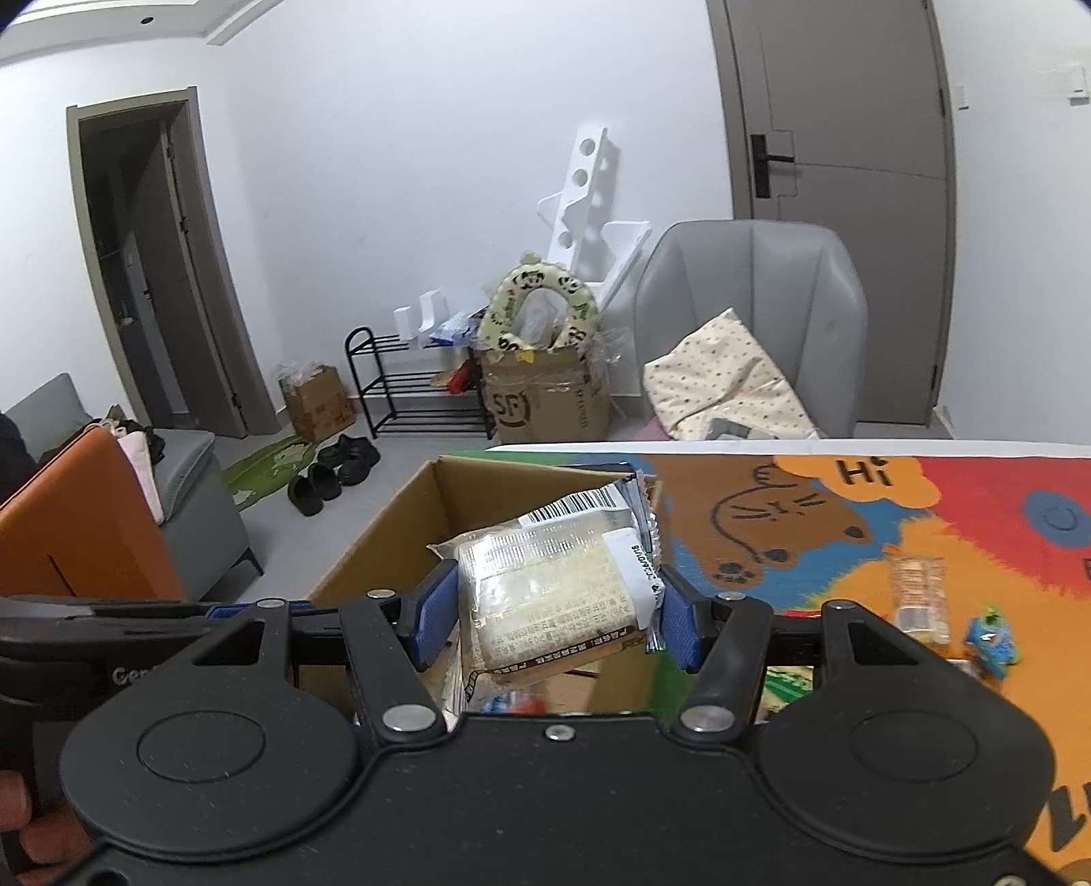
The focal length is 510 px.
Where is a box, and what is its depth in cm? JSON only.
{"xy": [554, 398], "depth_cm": 175.3}
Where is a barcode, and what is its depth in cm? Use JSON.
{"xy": [607, 496], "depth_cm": 14.6}
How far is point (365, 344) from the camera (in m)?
2.132
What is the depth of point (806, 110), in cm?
128.3
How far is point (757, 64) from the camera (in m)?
1.246
